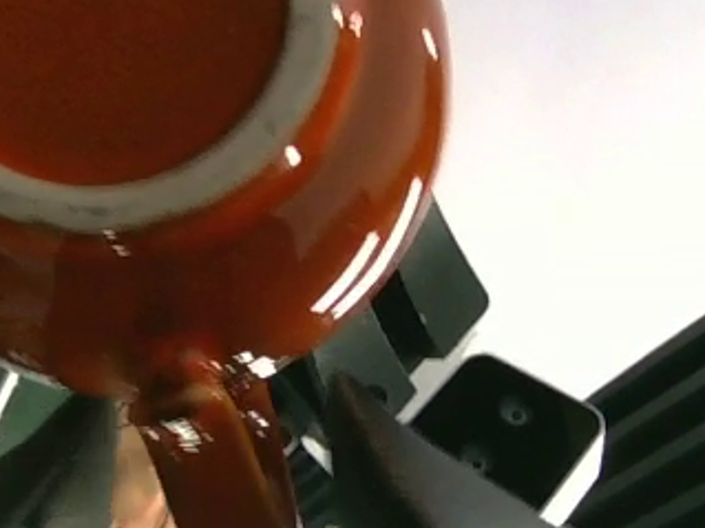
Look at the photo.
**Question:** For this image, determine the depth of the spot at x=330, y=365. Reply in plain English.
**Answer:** The spot at x=330, y=365 sits about 7.5 inches away.

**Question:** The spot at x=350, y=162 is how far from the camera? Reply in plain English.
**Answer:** 3.8 inches or so.

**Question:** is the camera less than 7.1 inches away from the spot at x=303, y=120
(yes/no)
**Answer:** Yes

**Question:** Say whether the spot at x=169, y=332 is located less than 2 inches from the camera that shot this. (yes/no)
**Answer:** No

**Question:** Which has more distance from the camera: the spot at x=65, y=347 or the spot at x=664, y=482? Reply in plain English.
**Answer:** The spot at x=664, y=482, it's more distant.

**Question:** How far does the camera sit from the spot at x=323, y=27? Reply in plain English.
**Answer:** Looks like 3.6 inches.

